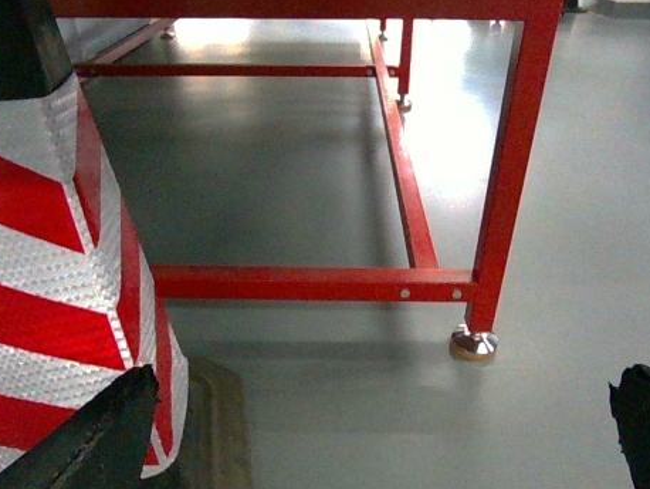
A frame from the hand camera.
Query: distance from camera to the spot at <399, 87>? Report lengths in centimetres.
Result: 203.7 cm
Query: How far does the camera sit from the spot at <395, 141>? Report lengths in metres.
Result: 1.381 m
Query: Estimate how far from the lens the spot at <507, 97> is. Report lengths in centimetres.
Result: 72.8 cm
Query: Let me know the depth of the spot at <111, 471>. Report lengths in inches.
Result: 3.2 in
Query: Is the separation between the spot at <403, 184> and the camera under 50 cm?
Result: No
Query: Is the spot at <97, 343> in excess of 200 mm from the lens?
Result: Yes
